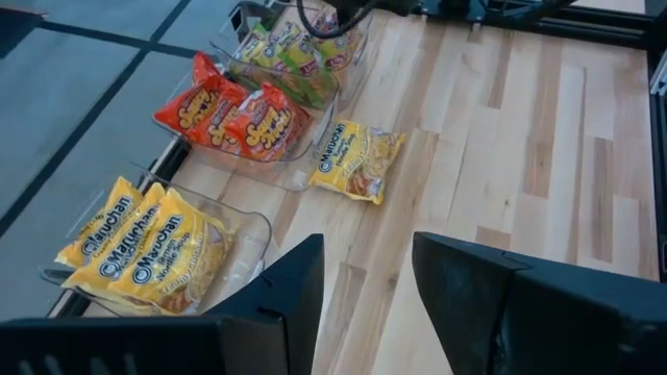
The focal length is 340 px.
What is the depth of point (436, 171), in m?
0.540
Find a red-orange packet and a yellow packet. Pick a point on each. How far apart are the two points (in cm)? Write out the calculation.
Red-orange packet: pixel (267, 126), depth ~ 49.8 cm
Yellow packet: pixel (360, 154), depth ~ 51.3 cm
Gap across the image ~ 14.3 cm
Depth gap = 51.3 - 49.8 = 1.5 cm
Total distance = sqrt(gap across the image**2 + depth gap**2) = sqrt(14.3**2 + 1.5**2) = 14.4 cm
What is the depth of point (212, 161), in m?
0.572
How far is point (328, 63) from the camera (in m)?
0.549
